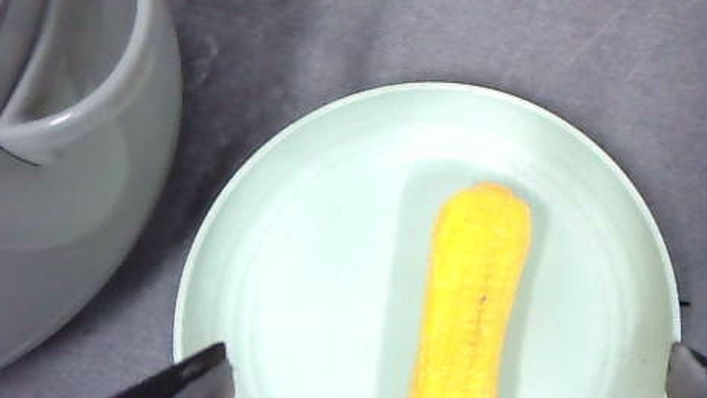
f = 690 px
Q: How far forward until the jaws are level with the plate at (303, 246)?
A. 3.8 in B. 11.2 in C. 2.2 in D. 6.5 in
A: D
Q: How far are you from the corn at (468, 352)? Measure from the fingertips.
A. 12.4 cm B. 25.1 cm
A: A
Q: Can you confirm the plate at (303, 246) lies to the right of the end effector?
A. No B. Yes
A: A
